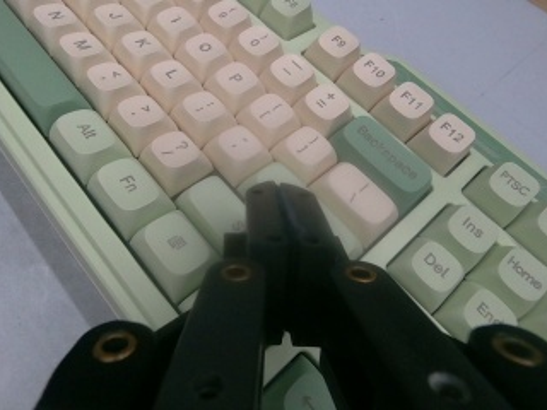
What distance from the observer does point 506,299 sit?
11.7cm

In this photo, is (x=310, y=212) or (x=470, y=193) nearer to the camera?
(x=310, y=212)

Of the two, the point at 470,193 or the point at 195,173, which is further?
the point at 470,193

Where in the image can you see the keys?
[226,128]

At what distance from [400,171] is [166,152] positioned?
0.077m

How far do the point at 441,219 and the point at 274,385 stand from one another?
0.252ft

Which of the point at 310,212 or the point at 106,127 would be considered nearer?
the point at 310,212

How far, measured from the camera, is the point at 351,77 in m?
0.148

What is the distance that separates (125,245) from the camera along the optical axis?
4.14 inches

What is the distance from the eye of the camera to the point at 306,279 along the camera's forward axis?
0.252 ft

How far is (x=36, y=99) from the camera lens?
11.3 centimetres

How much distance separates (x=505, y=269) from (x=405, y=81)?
0.275 ft

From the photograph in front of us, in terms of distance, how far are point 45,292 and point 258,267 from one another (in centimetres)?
8.0

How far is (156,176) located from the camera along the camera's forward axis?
11.4 cm

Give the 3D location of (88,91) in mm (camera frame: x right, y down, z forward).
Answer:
(-64, -39, 122)

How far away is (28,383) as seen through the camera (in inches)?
3.87

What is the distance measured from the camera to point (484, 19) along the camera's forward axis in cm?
28.1

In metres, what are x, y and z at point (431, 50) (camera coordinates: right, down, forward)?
(0.099, -0.098, 0.242)
